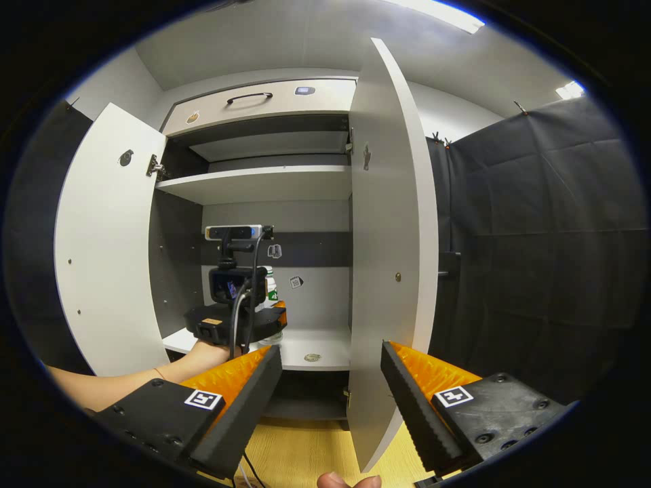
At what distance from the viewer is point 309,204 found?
0.691 metres

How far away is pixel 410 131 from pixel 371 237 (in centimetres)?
15.2

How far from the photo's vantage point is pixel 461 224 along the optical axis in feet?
3.159

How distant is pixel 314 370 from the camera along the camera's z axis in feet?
1.284

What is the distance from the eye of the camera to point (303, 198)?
65.1 cm

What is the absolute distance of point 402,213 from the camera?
0.161 m

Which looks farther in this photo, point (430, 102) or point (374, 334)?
point (430, 102)

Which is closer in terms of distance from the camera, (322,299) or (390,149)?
(390,149)

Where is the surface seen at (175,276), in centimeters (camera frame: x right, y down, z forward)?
(-42.8, 10.1, 50.8)

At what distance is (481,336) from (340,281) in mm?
802

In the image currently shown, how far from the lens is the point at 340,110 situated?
0.394m

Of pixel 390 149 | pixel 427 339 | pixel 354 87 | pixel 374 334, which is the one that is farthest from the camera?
pixel 354 87

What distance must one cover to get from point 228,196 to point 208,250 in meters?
0.240

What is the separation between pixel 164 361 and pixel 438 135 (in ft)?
5.829

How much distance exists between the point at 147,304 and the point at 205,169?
537mm

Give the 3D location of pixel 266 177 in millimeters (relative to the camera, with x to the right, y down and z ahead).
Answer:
(-129, -165, 440)

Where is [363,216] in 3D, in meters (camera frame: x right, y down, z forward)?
(0.055, -0.046, 0.314)

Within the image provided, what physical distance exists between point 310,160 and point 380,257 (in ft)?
1.889

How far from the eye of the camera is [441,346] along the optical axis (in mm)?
983

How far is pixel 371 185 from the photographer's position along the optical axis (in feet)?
0.848

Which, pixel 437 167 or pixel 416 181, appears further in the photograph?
pixel 437 167

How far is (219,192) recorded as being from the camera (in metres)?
0.527

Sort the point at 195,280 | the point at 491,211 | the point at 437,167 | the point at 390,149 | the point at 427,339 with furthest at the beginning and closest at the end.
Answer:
the point at 437,167
the point at 491,211
the point at 195,280
the point at 390,149
the point at 427,339
